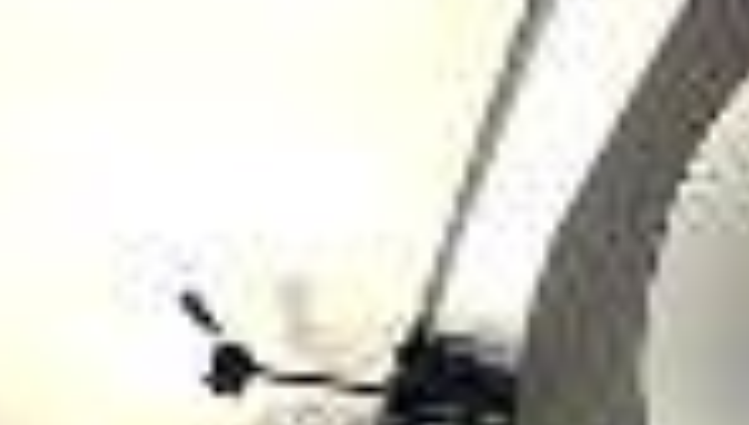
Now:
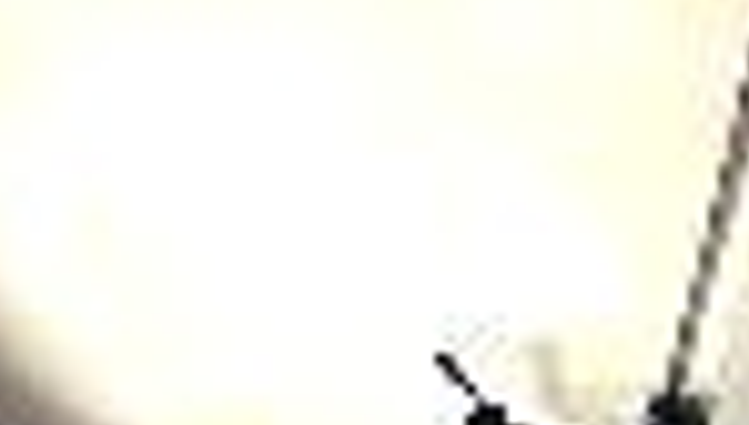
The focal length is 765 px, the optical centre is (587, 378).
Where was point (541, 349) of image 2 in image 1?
[291, 287]
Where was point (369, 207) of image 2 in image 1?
[113, 136]
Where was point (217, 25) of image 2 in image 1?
out of view
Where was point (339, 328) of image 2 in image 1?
[72, 268]
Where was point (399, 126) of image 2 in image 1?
[153, 50]
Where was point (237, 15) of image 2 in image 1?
out of view
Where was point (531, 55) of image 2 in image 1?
out of view
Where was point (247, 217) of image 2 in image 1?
out of view
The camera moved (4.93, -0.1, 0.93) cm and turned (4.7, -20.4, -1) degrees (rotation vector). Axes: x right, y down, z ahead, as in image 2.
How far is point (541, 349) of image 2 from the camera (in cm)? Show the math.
Match in image 1: (291, 287)
Lens distortion: too large to triangulate
Depth ≈ 143.5 cm
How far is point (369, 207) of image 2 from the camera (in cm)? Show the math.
Match in image 1: (113, 136)
Lens distortion: too large to triangulate
Depth ≈ 119.5 cm
